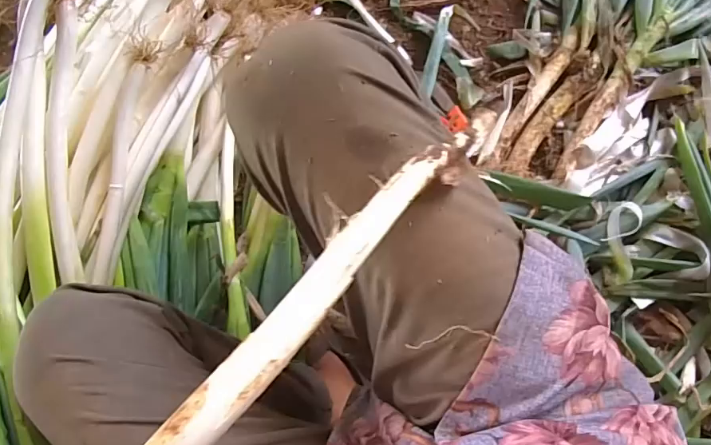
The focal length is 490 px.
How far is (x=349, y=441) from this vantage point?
0.362 m

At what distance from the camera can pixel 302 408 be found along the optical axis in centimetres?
48.2

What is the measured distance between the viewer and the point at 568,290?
0.292 metres

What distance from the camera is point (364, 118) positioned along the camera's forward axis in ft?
0.890

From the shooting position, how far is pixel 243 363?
166 mm

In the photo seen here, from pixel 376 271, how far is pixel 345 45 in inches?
5.37

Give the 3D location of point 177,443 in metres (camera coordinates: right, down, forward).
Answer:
(-0.063, 0.068, 0.145)

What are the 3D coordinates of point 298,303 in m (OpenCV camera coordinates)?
(-0.021, 0.029, 0.178)

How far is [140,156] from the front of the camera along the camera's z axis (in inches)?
18.32

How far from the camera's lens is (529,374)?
27.5 centimetres

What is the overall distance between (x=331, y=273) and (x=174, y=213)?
0.437 m

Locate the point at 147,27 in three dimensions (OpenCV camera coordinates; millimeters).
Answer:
(-217, -203, 439)

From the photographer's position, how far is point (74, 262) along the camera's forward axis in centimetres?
41.1

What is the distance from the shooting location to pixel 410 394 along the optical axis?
1.051 feet
